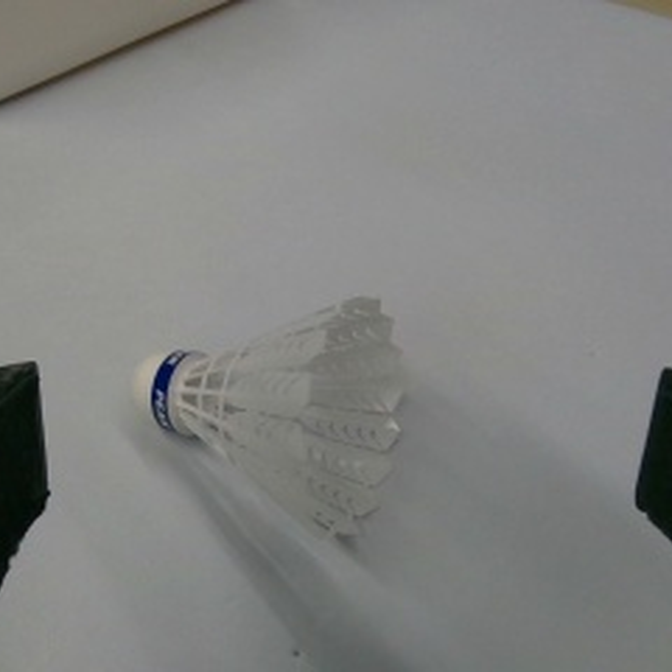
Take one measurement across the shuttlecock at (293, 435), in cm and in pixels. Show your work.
Physical size ≈ 5.6 cm
Opposite edges: (263, 337), (323, 530)
Size in the image = √((323 - 263)² + (530 - 337)²) = 202 px
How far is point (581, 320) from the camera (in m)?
0.21
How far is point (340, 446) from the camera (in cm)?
18.6
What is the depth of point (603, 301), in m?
0.21
